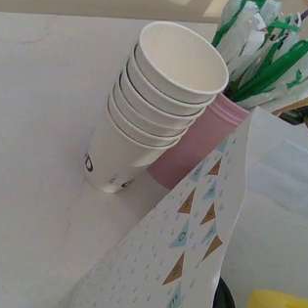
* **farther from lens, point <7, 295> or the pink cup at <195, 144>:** the pink cup at <195, 144>
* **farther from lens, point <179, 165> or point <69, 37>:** point <69, 37>
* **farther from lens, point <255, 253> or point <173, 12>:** point <173, 12>
